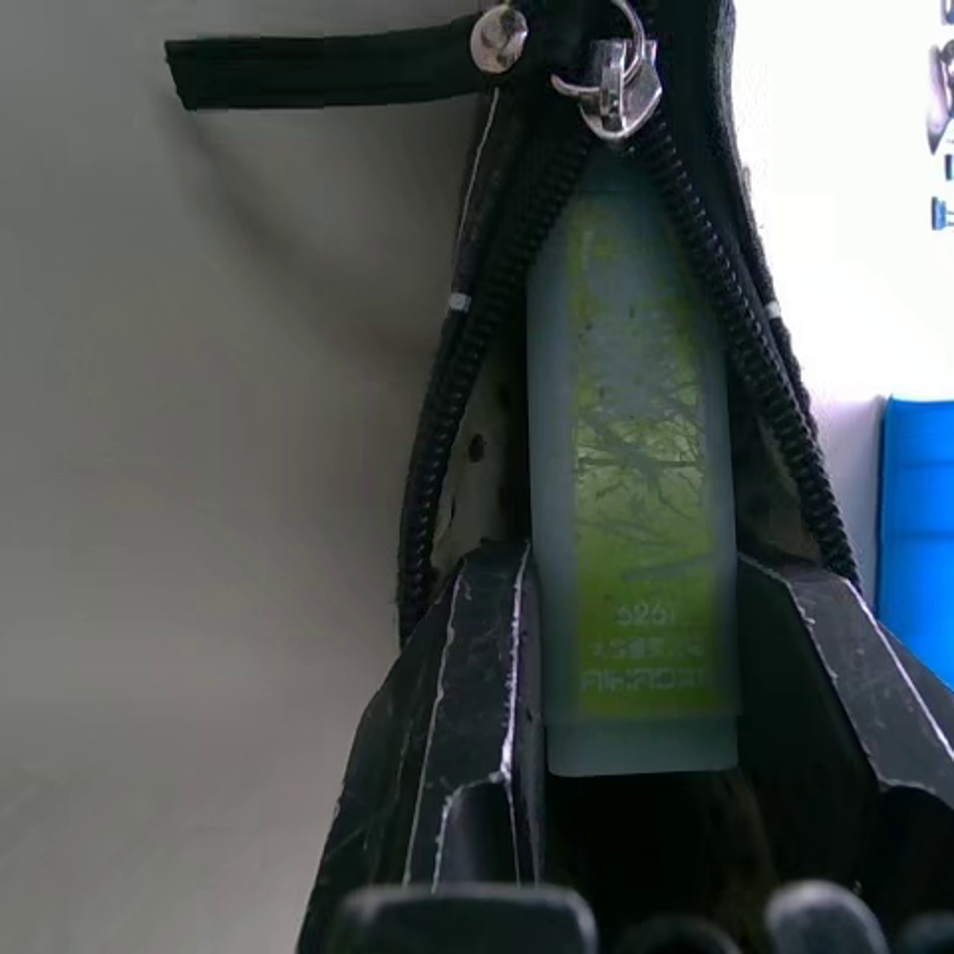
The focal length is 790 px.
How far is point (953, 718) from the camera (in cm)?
6.2
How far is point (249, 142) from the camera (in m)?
0.127
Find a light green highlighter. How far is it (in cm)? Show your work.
Pixel: (627, 477)
Opposite edges: (615, 174), (647, 771)
Apparent size = √((647 − 615)² + (771 − 174)²) = 598 px
True size ≈ 6.7 cm
Distance = focal length × true size ÷ apparent size = 790 × 6.7 ÷ 598 = 8.9 cm
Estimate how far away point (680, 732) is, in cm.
8.5
